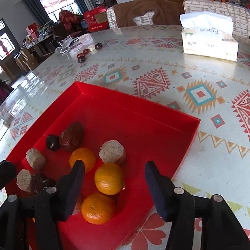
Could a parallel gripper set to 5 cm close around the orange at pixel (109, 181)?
yes
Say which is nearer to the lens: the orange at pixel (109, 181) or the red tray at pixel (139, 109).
the orange
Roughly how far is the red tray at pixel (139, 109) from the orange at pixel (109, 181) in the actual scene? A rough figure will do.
roughly 11 cm
